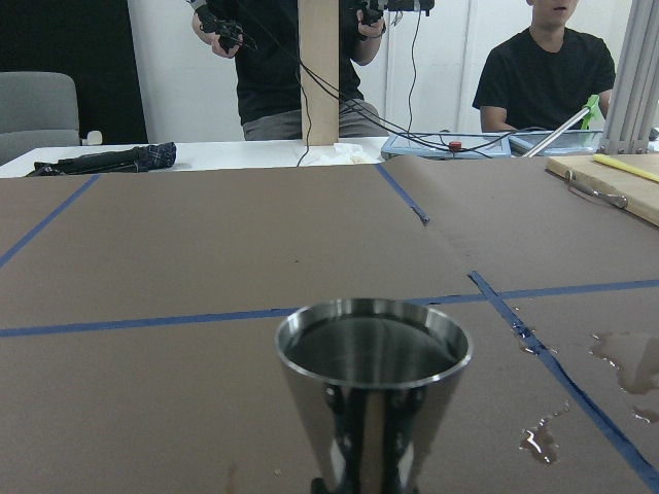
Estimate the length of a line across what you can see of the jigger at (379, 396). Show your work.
Real size ≈ 5.0 cm
Edge pixels: (292, 396), (451, 396)
Apparent size = 451 − 292 = 159 px
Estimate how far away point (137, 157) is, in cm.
100.2
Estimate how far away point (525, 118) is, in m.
1.804
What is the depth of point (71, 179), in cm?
66.3
